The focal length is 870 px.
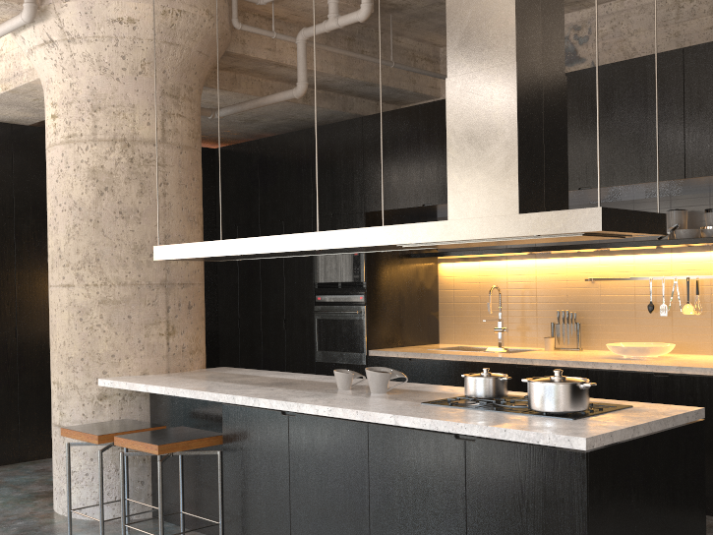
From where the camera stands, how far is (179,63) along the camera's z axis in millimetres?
5945

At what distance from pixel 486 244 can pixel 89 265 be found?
2900 mm

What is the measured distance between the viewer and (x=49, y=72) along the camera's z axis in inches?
232

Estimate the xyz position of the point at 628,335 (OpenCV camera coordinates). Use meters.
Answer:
(2.20, 0.55, 7.04)

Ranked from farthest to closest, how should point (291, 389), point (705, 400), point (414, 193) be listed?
point (414, 193) → point (705, 400) → point (291, 389)

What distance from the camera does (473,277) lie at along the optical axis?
26.7 ft

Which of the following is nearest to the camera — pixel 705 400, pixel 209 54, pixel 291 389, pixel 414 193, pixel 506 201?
pixel 506 201

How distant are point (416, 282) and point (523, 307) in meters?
1.05

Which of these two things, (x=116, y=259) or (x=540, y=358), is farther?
(x=540, y=358)

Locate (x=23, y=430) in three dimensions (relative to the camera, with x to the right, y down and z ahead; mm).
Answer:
(-2979, 1454, 7716)

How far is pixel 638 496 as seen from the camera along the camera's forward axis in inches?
133

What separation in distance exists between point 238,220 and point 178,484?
3.97m

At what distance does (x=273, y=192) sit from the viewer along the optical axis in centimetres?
862

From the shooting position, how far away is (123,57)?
5.74 metres

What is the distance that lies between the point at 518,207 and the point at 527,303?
4.19m

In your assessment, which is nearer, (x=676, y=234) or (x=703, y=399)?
(x=703, y=399)

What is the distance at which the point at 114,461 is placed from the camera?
5.69 metres

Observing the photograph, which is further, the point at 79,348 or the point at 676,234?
the point at 676,234

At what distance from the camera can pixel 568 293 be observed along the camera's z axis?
24.4ft

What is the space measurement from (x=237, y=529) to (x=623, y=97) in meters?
3.81

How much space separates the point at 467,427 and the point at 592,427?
0.48 m

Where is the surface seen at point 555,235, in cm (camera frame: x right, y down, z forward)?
(80, -13, 354)

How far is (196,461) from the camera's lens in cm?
538
